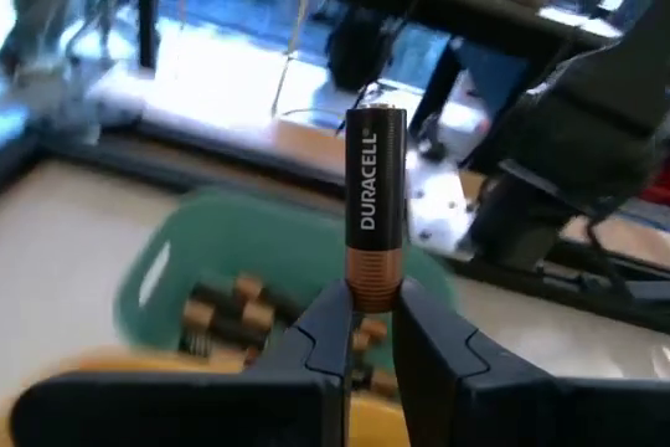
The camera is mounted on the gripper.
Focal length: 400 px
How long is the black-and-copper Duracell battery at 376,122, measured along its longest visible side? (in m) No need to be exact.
~0.05 metres
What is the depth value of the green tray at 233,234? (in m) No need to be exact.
~0.24 metres
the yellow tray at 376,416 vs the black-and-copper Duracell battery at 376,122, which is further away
the yellow tray
